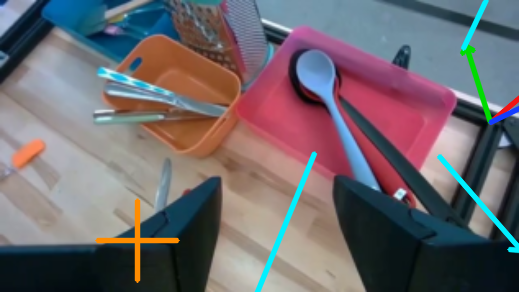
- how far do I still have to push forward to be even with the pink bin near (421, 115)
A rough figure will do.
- Roughly 30 cm
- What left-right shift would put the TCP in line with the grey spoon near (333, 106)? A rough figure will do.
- 10 cm to the right
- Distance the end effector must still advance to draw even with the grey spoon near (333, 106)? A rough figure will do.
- Roughly 28 cm
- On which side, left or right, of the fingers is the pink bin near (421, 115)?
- Right
